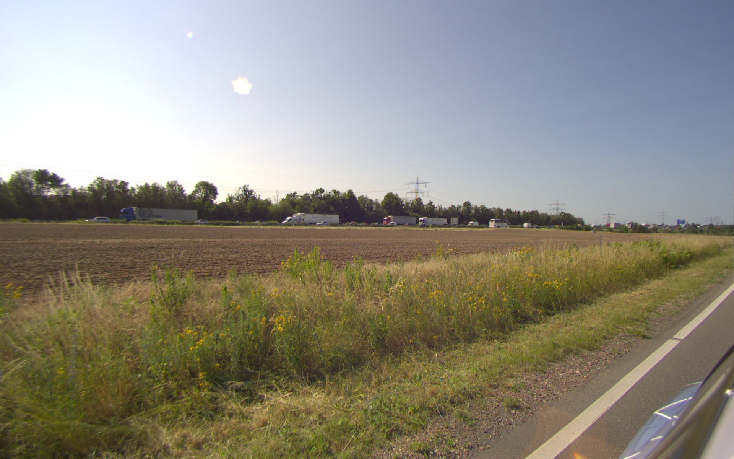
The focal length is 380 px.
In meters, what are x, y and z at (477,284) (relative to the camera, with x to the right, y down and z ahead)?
(2.31, 1.13, 7.60)

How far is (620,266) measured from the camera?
1111 cm

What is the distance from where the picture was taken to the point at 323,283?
6.97 meters

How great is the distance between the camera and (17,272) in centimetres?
835

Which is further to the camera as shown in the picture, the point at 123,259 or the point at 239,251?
the point at 239,251

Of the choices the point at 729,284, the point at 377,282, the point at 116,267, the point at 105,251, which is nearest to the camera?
the point at 377,282

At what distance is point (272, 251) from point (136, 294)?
30.4ft

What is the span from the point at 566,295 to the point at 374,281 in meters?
4.37

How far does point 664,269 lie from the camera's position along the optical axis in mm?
13401

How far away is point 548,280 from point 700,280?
242 inches

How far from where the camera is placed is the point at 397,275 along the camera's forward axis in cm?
813

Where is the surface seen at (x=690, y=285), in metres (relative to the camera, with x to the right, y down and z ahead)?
(8.52, 1.51, 9.83)

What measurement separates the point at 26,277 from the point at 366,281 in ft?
23.2

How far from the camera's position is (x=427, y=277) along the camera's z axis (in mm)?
7732

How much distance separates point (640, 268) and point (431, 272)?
28.9 feet

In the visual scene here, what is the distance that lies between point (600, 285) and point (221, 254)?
11.5m

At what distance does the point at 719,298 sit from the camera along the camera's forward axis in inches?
320

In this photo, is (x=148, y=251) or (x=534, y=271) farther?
(x=148, y=251)

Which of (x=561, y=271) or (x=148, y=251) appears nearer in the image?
(x=561, y=271)

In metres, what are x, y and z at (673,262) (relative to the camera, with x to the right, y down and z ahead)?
(12.92, 1.50, 15.74)

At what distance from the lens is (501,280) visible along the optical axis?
8.02 m

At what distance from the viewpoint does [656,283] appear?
36.0 ft

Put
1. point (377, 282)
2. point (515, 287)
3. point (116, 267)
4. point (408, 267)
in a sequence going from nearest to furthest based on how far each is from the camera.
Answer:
1. point (377, 282)
2. point (515, 287)
3. point (408, 267)
4. point (116, 267)
